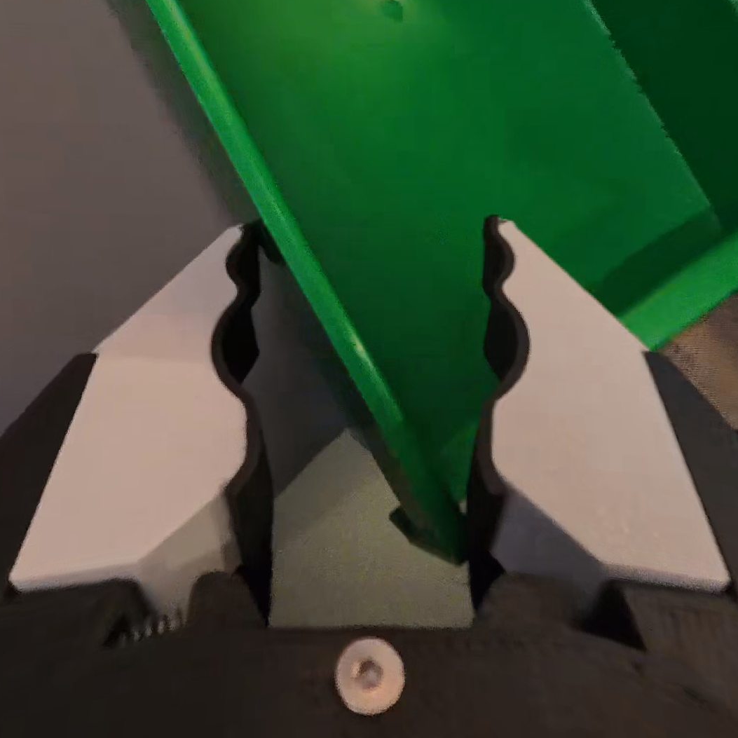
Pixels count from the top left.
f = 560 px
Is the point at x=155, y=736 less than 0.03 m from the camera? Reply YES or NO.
NO

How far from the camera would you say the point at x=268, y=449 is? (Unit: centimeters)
approximately 19.0 cm

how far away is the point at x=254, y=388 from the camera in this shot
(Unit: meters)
approximately 0.189 m

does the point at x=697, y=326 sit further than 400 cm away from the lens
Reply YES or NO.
NO

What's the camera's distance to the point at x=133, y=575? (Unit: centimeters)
approximately 6.5 cm

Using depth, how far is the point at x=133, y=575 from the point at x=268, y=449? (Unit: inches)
approximately 4.9 in

